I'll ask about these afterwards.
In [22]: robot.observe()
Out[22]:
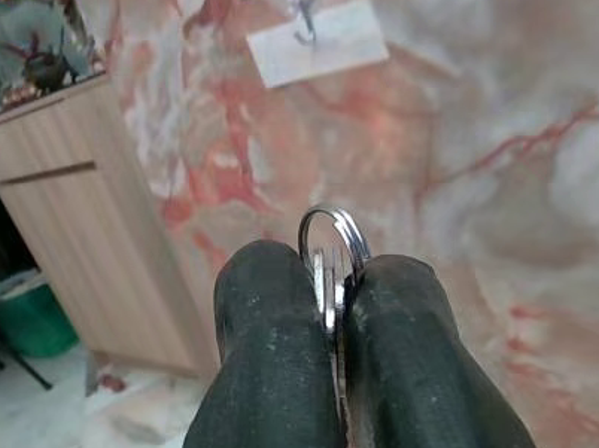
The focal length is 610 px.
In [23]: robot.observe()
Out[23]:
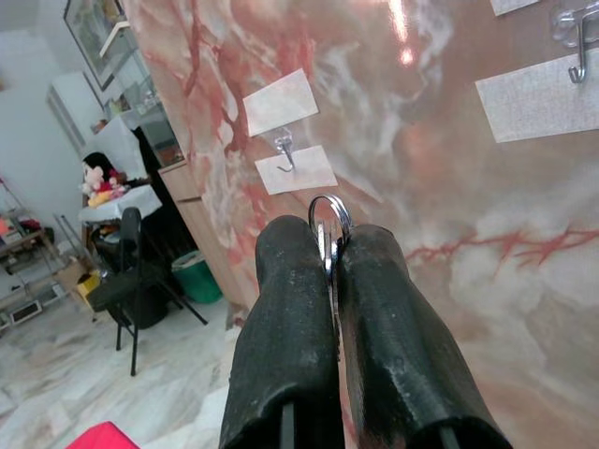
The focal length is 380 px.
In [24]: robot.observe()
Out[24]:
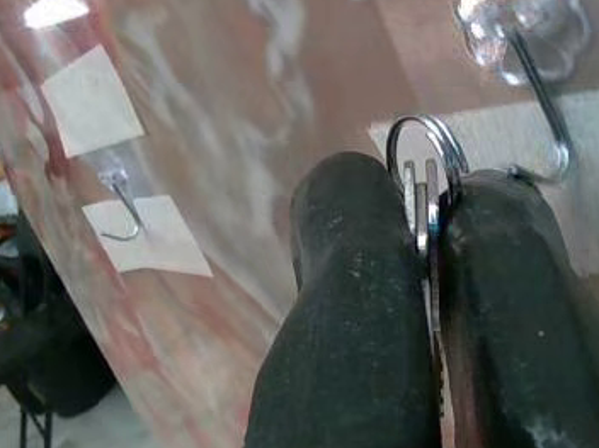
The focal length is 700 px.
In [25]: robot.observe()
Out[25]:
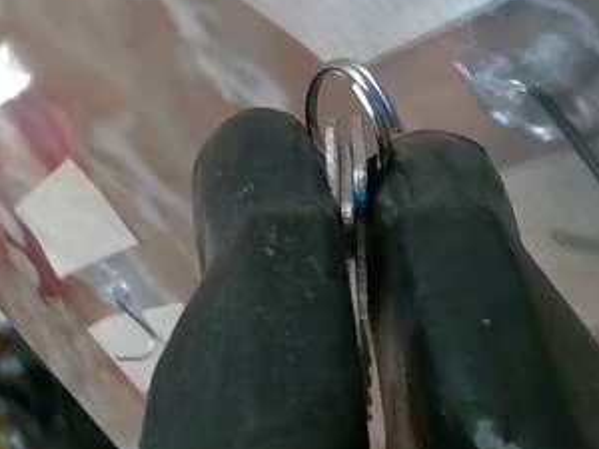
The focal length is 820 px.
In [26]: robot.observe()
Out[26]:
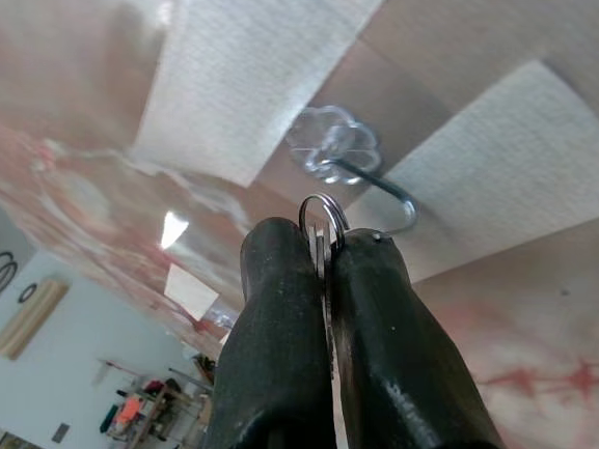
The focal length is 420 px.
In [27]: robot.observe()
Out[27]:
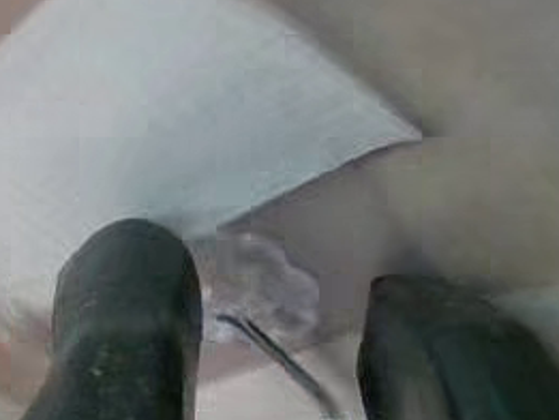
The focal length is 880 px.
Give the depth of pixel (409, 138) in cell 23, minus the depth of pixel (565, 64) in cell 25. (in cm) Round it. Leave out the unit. 13
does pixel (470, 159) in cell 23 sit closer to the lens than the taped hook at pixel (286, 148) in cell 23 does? Yes
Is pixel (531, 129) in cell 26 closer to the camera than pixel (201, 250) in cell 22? Yes
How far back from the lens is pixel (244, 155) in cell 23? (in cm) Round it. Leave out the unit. 37
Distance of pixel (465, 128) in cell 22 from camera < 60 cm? Yes
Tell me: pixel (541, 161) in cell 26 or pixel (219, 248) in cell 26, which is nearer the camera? pixel (541, 161) in cell 26
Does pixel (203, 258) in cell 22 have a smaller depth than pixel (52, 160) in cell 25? No
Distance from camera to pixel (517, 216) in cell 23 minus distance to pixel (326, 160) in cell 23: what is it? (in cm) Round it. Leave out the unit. -9
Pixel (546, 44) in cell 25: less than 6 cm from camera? No
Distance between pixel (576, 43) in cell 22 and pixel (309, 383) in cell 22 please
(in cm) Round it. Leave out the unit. 27
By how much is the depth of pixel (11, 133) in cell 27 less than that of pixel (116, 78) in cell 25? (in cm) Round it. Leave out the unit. 8
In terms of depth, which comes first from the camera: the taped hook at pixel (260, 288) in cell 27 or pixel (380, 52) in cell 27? pixel (380, 52) in cell 27
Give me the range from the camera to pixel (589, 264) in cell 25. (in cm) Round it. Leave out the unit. 13
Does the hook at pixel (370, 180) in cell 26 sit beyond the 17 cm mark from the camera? No
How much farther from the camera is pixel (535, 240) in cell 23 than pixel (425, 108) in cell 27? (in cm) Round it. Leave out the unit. 12
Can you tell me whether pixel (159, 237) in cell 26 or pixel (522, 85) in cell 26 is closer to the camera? pixel (522, 85) in cell 26
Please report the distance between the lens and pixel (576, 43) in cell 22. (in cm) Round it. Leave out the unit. 28
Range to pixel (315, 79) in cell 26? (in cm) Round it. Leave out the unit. 9
